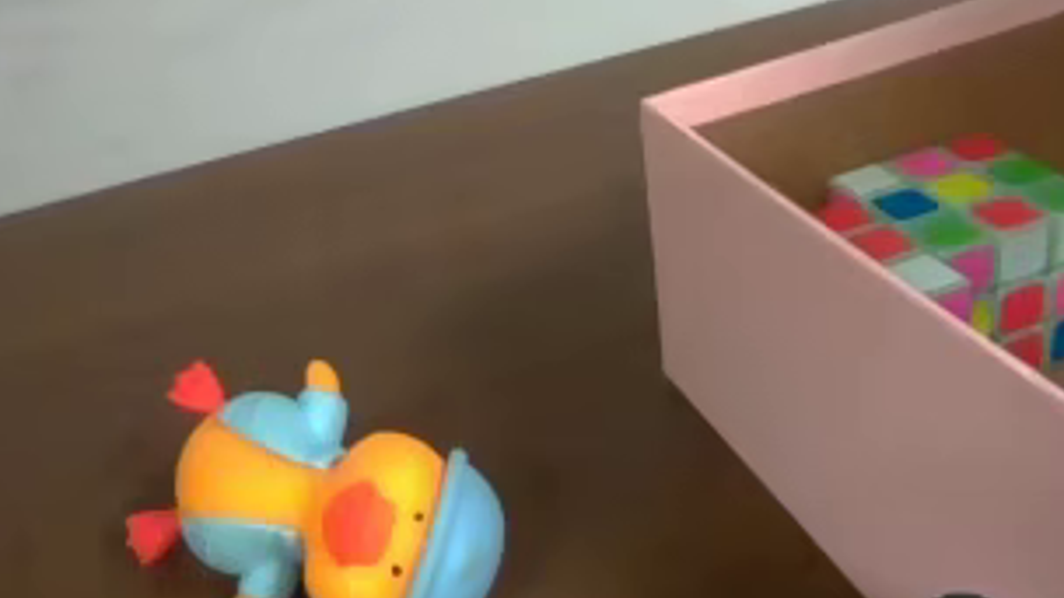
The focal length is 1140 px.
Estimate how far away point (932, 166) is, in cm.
35.6
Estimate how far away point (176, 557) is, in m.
0.360
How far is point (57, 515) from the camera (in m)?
0.389
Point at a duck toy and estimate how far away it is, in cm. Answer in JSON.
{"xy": [365, 519], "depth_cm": 29.1}
